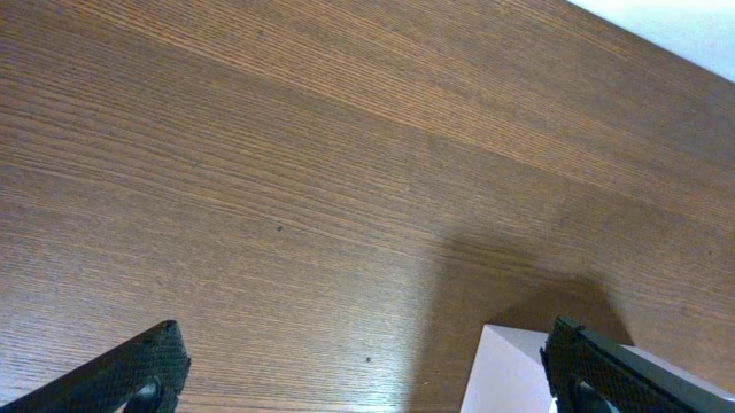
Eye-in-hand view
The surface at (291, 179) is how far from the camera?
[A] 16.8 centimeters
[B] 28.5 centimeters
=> B
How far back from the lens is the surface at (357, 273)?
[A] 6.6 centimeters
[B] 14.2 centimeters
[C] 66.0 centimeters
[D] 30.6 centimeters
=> D
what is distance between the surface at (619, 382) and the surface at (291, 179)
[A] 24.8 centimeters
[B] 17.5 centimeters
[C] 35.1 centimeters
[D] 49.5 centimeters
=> A
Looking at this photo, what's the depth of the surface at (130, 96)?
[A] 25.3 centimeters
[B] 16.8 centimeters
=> A
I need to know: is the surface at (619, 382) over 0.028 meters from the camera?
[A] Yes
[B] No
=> A
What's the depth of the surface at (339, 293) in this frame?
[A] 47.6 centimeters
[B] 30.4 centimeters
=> B
